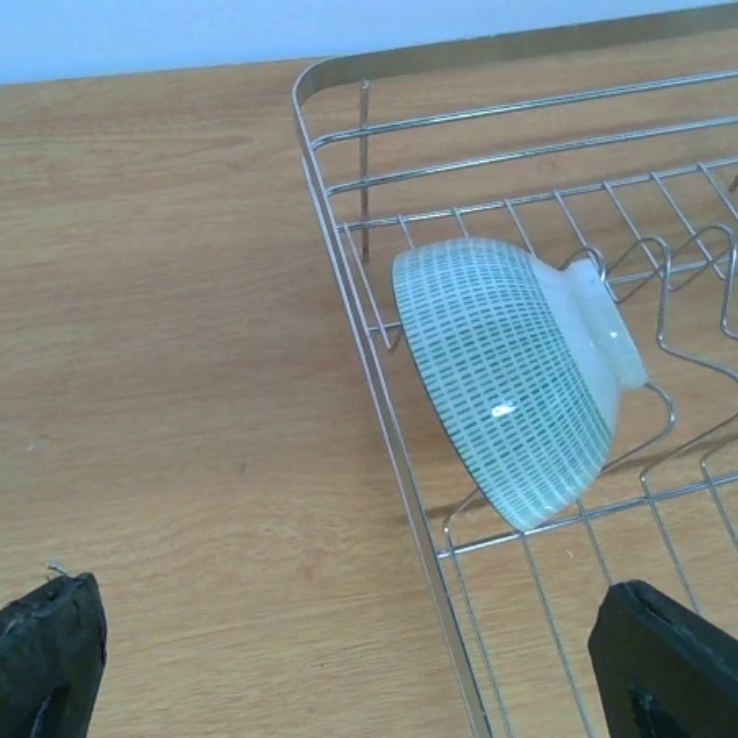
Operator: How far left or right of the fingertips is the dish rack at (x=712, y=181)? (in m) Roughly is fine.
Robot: From here, 0.22 meters to the right.
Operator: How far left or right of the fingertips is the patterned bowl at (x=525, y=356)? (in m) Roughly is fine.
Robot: From here, 0.05 meters to the right.
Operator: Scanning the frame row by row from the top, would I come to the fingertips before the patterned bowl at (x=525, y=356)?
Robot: No.
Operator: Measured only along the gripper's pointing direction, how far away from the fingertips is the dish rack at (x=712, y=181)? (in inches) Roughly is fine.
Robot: 13 inches from the fingertips.
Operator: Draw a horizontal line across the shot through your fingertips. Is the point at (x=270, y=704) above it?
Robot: No.
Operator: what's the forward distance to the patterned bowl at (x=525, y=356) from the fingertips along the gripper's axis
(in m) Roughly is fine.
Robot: It's 0.11 meters.
